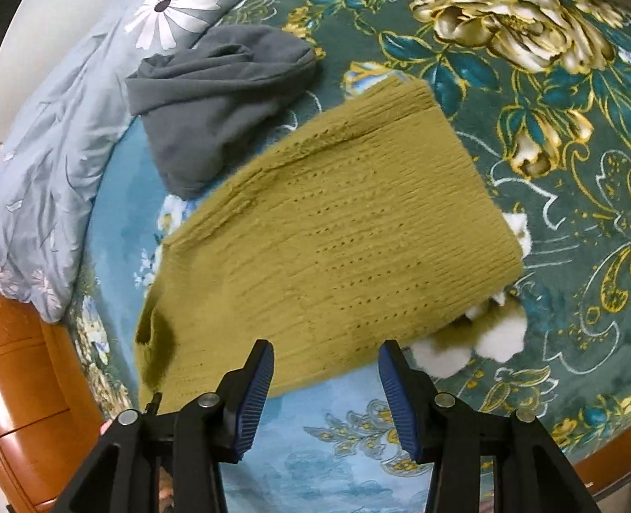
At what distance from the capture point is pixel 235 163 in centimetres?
30.2

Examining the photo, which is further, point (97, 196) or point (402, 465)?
point (97, 196)

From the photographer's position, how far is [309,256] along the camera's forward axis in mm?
253

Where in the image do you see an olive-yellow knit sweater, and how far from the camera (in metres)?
[341, 234], 0.237 metres

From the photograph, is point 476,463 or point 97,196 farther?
point 97,196

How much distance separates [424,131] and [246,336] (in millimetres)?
265

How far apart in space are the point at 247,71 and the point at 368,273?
0.718ft

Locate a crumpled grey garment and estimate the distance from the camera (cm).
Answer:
(222, 87), 22.4 cm

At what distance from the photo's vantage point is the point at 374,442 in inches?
10.08

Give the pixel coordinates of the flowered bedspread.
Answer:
(594, 142)

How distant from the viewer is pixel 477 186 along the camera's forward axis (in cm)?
18.6

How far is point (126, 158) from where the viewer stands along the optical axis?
447mm

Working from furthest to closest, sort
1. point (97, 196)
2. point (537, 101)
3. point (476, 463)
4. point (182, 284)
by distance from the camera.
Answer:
1. point (97, 196)
2. point (182, 284)
3. point (537, 101)
4. point (476, 463)

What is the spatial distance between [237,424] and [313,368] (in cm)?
18.9

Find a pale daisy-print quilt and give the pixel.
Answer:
(57, 133)

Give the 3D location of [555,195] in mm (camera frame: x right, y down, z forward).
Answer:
(198, -54, 167)

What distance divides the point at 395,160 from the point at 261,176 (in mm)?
120

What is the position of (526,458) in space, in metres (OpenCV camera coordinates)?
(0.054, 0.051, 0.043)

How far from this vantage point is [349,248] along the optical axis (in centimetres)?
23.5

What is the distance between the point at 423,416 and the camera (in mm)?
69

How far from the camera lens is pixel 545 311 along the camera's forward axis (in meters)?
0.177
